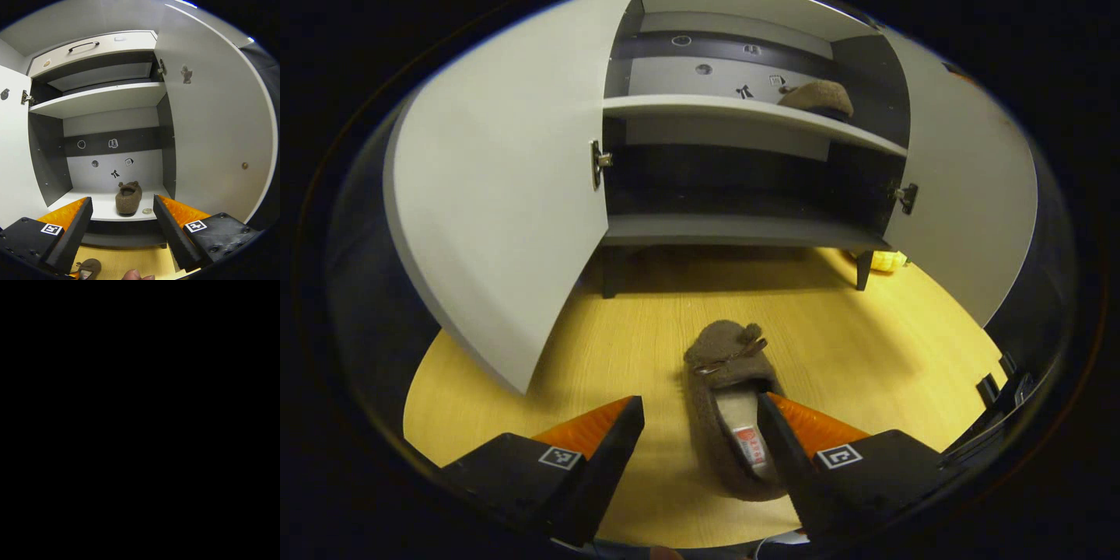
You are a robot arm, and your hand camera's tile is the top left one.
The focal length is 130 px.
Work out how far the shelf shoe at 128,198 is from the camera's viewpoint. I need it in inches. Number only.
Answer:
13.5
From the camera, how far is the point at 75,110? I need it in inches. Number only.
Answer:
18.0
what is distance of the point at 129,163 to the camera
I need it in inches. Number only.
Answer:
23.6
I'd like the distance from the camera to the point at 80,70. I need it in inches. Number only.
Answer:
14.4
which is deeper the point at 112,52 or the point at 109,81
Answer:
point at 109,81
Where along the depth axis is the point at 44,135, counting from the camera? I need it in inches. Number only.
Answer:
15.8
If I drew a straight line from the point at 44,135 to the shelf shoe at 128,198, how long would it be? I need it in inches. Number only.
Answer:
16.6
